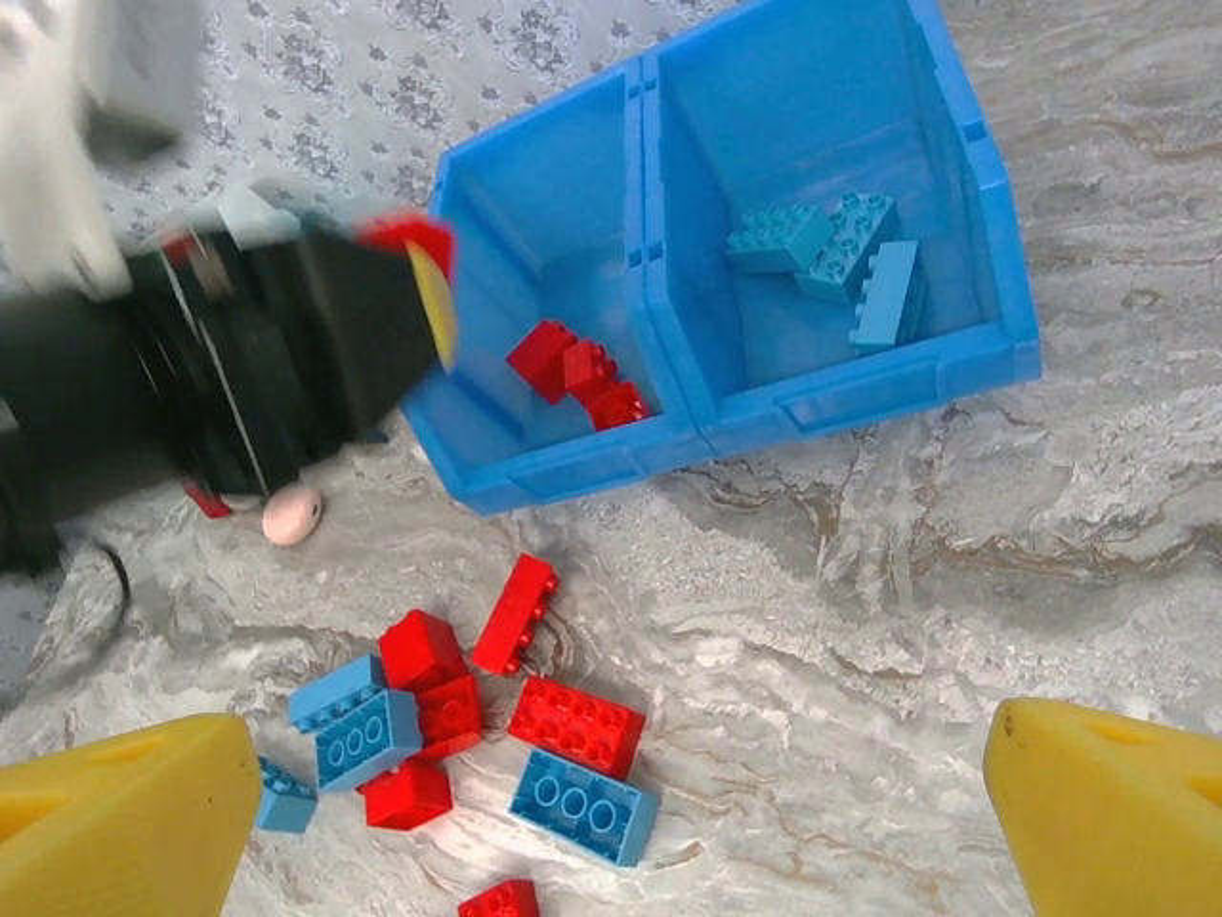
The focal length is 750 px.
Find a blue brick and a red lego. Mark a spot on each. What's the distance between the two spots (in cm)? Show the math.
Blue brick: at (583, 807), depth ≈ 33.7 cm
Red lego: at (592, 730), depth ≈ 35.7 cm
Difference in the image plane ≈ 2.8 cm
Depth difference = 35.7 − 33.7 = 2.0 cm
Distance = √(difference in the image plane² + depth difference²) = √(2.8² + 2.0²) = 3.4 cm
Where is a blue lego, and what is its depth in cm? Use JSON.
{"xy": [333, 696], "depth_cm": 42.9}
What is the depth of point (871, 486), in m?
0.368
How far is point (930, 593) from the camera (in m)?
0.331
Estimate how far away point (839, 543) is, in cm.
36.2
